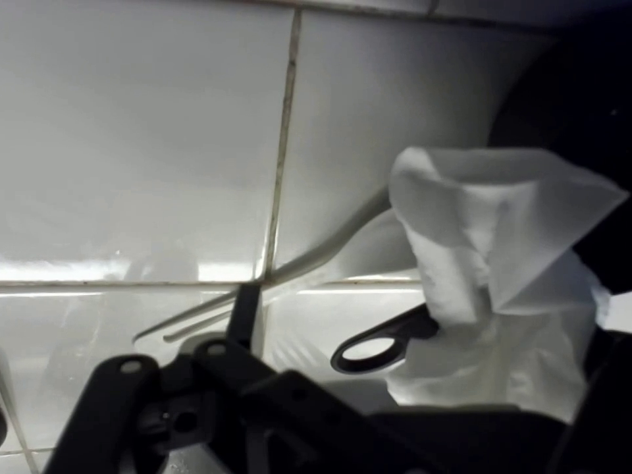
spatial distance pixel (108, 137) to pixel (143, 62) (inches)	1.0
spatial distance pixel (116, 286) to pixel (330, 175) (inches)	3.6
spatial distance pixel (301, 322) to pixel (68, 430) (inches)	5.1
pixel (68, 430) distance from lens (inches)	3.5
